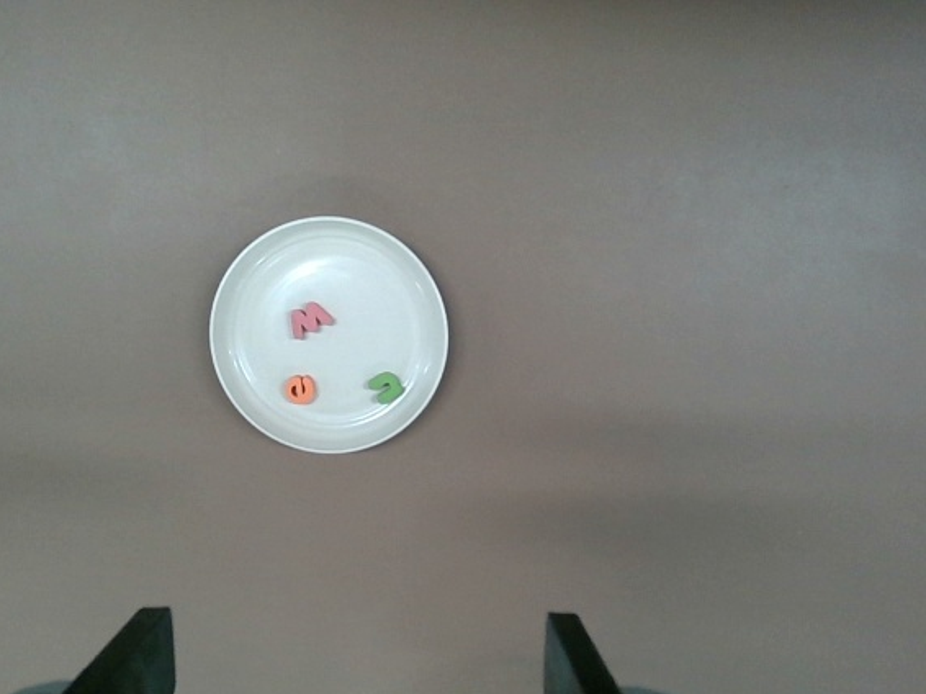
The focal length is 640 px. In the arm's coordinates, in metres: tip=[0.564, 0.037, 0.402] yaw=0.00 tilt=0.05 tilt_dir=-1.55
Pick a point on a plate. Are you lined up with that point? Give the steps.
Plate: pixel (328, 315)
Spot straight below the gripper: (389, 387)
Error right in the picture ≈ -0.052 m
Error up in the picture ≈ 0.063 m
Picture right, in the arm's axes = (cos(yaw), sin(yaw)) = (cos(0.00), sin(0.00)) = (1.000, 0.000)
Picture up, in the arm's axes = (-sin(yaw), cos(yaw)) = (0.000, 1.000)
Move = error right × picture right + error up × picture up = -0.052 × (1.000, 0.000) + 0.063 × (0.000, 1.000) = (-0.052, 0.063) m
Target = tip + move = (0.564, 0.037) + (-0.052, 0.063) = (0.512, 0.100) m
Length of the move = √((-0.052)² + 0.063²) = 0.082 m
Lined up (within 0.02 m)? 0.082 ≥ 0.02, so no
